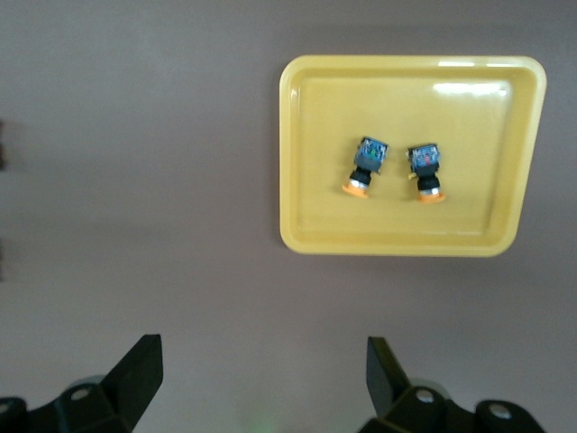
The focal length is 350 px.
> Which is closest to the camera between point (294, 364) and point (482, 106)?
Of point (294, 364) and point (482, 106), the lower depth value goes to point (482, 106).
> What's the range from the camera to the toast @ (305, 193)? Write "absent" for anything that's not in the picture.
absent
> Distance of point (485, 292) from the lens?
Point (485, 292) is at a depth of 53.9cm.
> Find the tray. Give the pixel, then the depth in centimetres. Write "absent" for anything that's not in the picture.
(306, 217), 51.9cm
